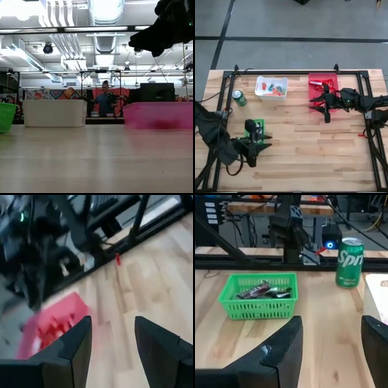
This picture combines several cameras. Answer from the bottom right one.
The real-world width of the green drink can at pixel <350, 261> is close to 2.4 in.
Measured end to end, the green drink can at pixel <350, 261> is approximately 4.9 in.
